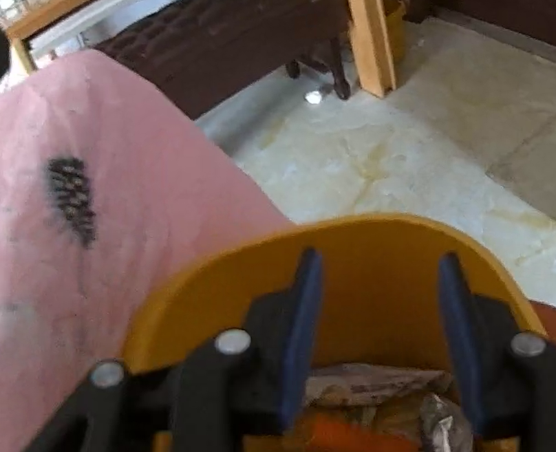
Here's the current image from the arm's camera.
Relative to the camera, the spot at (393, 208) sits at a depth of 108 cm.
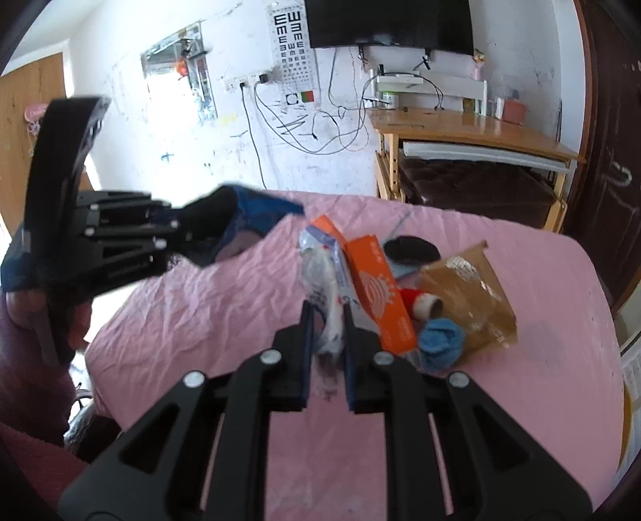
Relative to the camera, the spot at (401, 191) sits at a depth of 98 cm.
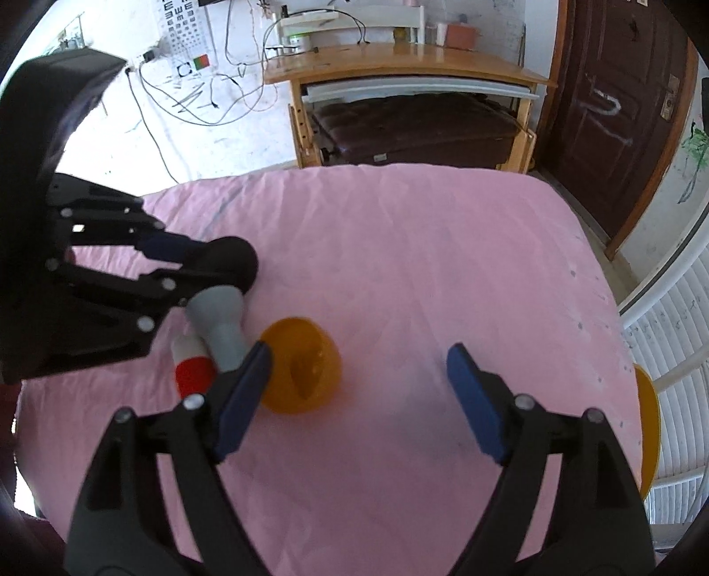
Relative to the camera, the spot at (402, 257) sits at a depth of 16 cm.
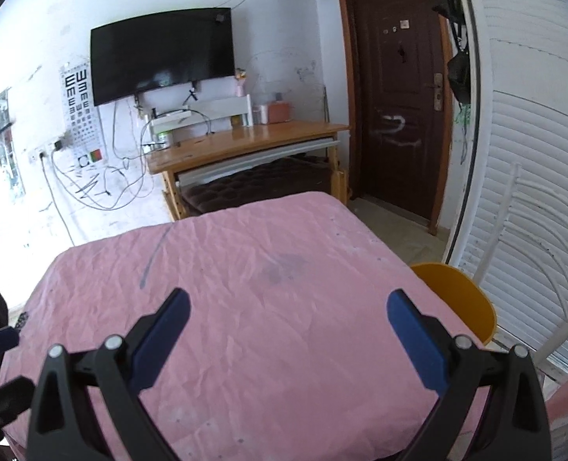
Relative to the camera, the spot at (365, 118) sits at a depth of 176 cm.
